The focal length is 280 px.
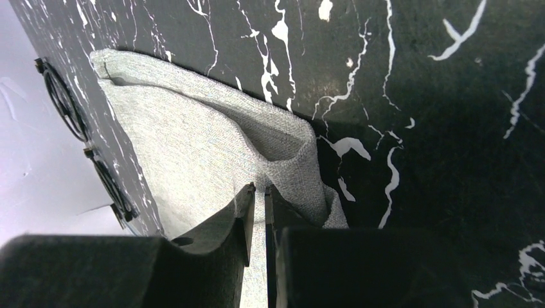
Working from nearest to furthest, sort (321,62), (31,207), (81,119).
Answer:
(321,62) → (81,119) → (31,207)

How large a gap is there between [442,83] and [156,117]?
0.653ft

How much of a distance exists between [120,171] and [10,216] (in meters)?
0.366

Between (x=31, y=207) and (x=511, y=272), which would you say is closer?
(x=511, y=272)

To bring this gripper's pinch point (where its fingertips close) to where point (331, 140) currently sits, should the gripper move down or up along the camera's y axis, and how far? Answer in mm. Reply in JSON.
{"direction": "up", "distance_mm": 24}

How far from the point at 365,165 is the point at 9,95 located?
0.724 m

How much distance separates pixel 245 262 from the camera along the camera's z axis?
0.123 metres

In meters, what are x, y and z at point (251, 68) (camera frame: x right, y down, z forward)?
(-0.010, -0.039, 0.123)

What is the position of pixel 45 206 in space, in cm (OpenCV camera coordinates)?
(-53.5, 11.8, 64.7)

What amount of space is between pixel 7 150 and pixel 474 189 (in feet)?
2.567

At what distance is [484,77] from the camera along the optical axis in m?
0.066

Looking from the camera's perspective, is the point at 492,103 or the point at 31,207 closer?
the point at 492,103

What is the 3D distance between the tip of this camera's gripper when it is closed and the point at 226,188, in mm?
49

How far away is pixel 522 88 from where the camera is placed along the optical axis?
0.205ft

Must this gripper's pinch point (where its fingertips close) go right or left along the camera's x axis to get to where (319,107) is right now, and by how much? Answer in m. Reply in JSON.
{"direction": "right", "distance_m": 0.025}

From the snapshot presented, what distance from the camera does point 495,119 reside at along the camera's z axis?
0.068 m

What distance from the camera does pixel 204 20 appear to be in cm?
13.2

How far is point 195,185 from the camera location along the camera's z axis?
230 millimetres

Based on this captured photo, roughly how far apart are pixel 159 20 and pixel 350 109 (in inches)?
5.09

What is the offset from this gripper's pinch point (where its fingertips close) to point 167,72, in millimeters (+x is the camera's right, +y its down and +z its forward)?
(-59, -71, 26)

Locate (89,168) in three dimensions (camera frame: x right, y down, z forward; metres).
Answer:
(-0.458, 0.029, 0.690)

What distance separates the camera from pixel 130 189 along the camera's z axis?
482 millimetres

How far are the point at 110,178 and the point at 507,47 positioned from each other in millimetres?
663

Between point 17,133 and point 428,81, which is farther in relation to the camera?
point 17,133

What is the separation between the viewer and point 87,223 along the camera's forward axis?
28.69 inches

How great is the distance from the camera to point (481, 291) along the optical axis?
92mm

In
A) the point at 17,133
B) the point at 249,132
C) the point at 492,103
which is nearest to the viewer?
the point at 492,103
